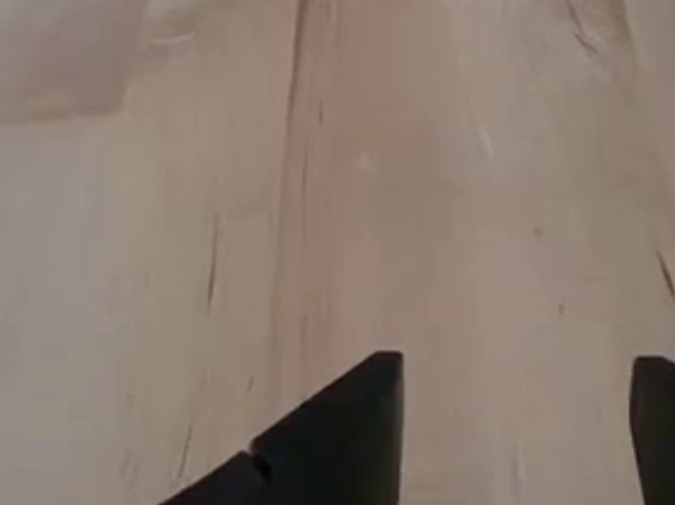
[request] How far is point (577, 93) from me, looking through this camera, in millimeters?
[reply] I'd say 193 mm.
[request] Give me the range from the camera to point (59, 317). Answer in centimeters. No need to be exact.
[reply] Depth: 19 cm.
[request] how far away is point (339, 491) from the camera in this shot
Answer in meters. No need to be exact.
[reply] Depth: 0.07 m.
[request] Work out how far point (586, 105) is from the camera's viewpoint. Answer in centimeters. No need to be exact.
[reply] About 19 cm.
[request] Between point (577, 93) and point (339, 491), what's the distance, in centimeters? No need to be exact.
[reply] It's about 15 cm.
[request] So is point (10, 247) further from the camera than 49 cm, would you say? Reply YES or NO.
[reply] NO
